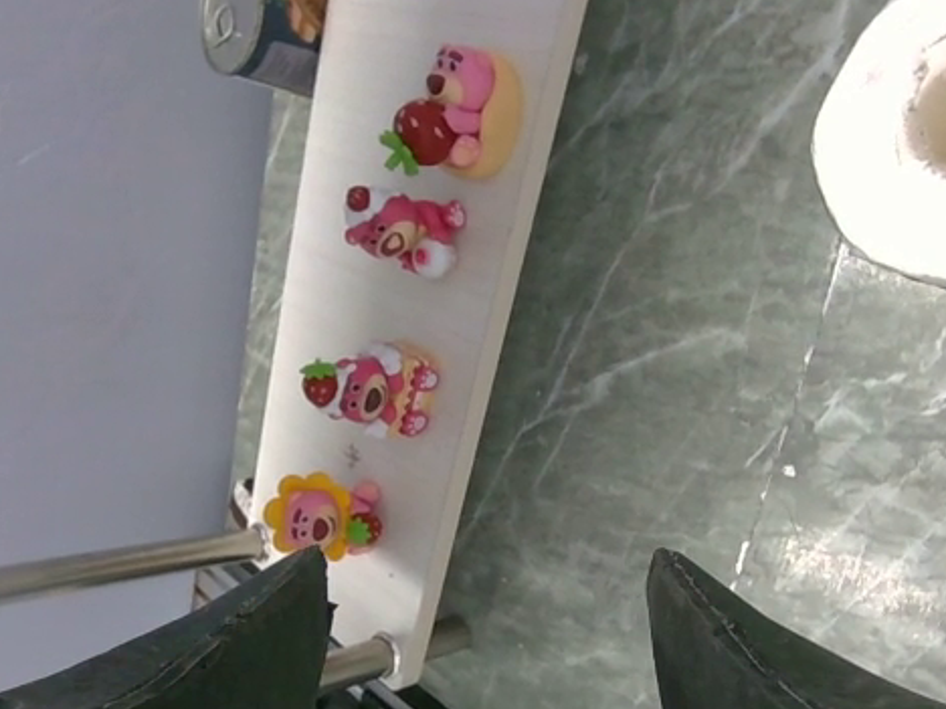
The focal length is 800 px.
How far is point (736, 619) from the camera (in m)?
0.105
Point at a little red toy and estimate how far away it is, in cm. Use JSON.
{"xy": [399, 227], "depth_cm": 40.9}
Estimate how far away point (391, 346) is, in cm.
44.6
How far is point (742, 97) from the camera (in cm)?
38.8
